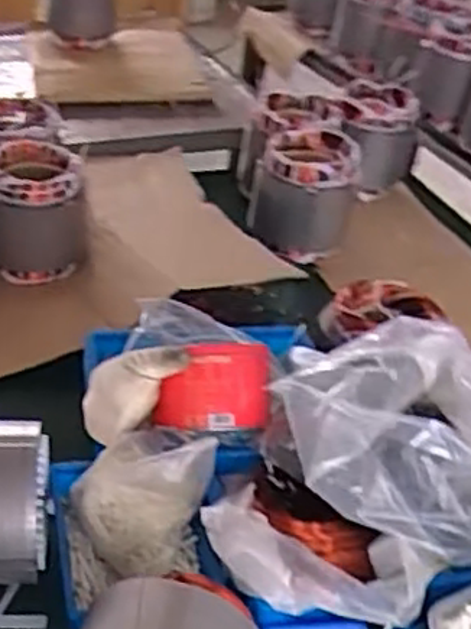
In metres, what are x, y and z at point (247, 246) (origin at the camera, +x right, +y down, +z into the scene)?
(0.015, -0.101, 1.398)

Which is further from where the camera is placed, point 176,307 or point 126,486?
point 176,307

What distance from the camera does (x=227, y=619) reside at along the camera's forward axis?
0.66m

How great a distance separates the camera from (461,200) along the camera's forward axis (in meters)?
1.70

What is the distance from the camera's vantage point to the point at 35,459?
2.625 ft

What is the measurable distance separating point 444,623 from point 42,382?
1.915 feet

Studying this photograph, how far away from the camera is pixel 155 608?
650 mm

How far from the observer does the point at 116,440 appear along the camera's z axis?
0.88m

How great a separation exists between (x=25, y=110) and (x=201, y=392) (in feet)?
2.31

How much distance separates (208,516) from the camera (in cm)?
78.6

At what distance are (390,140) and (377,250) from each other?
27.7 cm

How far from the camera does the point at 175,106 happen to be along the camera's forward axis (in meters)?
1.83

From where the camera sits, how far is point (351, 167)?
1.43m

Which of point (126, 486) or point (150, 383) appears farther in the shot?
point (150, 383)

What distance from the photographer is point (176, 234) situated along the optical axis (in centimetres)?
142.3

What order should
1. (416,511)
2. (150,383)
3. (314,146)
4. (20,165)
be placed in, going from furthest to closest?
(314,146) → (20,165) → (150,383) → (416,511)

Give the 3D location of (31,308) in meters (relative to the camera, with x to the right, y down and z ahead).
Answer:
(-0.302, -0.009, 1.290)

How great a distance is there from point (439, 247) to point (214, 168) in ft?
1.48

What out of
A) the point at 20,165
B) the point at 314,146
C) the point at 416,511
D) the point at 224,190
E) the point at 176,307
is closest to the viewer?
the point at 416,511

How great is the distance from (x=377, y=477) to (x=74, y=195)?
666 mm

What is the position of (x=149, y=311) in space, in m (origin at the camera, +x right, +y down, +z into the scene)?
(-0.106, -0.003, 1.082)

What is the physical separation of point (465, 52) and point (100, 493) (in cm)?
119.9

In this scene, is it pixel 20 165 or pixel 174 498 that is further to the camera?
pixel 20 165
